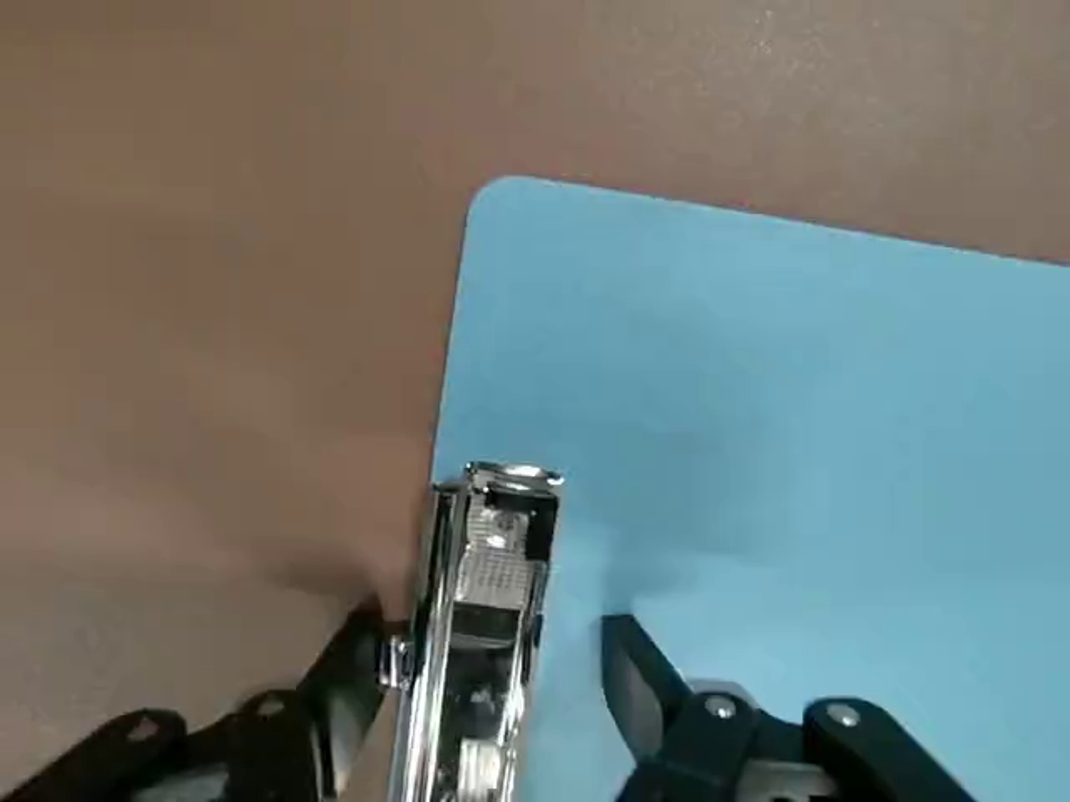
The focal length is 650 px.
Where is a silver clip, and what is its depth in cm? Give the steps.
Location: (489, 577)
Edges: (413, 626), (537, 645)
Span in the image = sqrt((537 - 413)^2 + (645 - 626)^2) = 125 px
True span: about 2.8 cm
Depth = focal length * true span / span in the image = 650 * 2.8 / 125 = 14.6 cm
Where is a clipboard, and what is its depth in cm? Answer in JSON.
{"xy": [786, 435], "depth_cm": 14.5}
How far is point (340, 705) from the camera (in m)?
0.121
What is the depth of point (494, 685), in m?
0.143
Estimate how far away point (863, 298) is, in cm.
14.2
